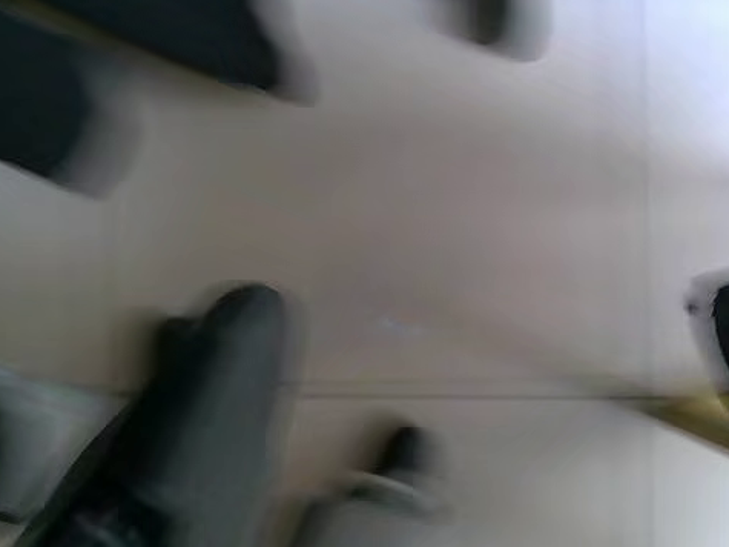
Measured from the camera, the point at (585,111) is 642 mm away.
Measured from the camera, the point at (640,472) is 646 mm away.
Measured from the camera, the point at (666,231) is 637 mm away.
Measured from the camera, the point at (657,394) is 642 mm away.
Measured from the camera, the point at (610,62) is 634 mm away.
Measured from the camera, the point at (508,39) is 648 mm away.
